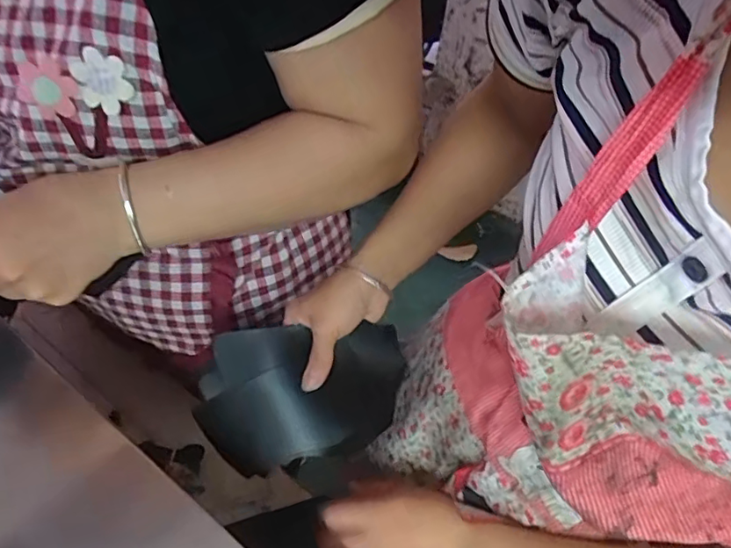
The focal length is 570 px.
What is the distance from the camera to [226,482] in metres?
0.579

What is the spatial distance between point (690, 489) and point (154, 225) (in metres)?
0.373

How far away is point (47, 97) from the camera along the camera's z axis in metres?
0.405

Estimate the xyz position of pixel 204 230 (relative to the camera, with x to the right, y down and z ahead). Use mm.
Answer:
(-119, -32, 421)

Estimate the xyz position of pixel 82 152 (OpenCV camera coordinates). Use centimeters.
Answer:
(-21.7, -9.3, 43.9)

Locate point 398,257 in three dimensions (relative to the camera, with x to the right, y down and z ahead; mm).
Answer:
(29, -14, 500)

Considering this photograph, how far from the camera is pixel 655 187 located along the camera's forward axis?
0.250m

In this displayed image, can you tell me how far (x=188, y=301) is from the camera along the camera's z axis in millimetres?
546

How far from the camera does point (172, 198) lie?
395mm

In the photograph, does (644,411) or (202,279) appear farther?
(202,279)

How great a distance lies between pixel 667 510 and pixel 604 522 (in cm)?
3.7

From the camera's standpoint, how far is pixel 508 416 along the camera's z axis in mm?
434

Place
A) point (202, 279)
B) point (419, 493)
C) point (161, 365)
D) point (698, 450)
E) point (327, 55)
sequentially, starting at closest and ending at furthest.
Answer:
point (698, 450)
point (327, 55)
point (419, 493)
point (202, 279)
point (161, 365)

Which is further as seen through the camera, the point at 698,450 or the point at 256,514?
the point at 256,514

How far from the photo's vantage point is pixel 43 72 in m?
0.401

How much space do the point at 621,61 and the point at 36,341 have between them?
24.81 inches

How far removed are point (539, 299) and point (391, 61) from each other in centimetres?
21.7

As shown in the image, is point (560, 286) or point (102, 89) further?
point (102, 89)

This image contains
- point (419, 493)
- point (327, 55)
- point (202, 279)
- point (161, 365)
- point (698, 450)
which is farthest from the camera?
point (161, 365)

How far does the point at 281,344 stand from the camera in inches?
19.16

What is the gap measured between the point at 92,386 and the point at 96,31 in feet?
1.331

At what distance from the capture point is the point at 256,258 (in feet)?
1.816

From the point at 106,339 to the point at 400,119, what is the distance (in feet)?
1.339
